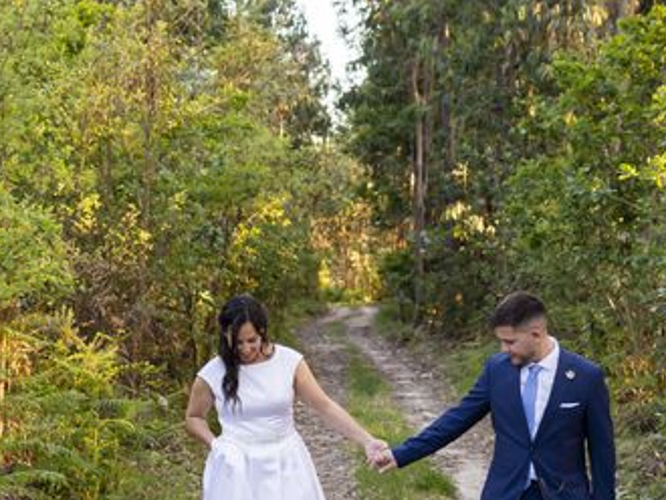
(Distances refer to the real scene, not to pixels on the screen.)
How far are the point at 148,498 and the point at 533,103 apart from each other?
538 inches

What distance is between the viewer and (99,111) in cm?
1221

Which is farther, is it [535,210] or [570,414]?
[535,210]

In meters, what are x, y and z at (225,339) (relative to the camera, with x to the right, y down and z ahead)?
(-0.61, 0.51, 6.76)

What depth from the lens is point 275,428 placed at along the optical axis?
6.84 metres

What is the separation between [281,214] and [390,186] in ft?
60.1

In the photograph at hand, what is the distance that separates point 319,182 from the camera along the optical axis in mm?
30778

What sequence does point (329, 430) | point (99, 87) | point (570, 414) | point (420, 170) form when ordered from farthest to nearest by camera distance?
point (420, 170) > point (329, 430) > point (99, 87) > point (570, 414)

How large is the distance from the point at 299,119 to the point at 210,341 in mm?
22729

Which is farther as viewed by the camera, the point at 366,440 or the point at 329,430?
the point at 329,430

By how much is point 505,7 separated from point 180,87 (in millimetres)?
10394

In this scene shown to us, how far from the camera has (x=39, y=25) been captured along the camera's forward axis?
20.0 ft

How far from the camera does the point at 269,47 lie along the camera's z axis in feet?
84.6

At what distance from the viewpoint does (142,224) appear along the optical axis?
12.6m

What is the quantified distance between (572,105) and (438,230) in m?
13.8

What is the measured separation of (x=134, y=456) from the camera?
427 inches

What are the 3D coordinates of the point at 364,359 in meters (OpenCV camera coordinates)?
(0.67, 2.35, 25.25)

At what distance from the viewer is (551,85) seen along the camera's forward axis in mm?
22668

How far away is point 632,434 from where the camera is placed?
500 inches

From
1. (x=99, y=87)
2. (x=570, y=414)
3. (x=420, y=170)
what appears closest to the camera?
(x=570, y=414)

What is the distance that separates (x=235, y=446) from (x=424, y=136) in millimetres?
24912

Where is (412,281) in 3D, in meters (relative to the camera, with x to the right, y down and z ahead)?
(2.05, 0.81, 30.33)

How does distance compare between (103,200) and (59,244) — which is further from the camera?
(103,200)
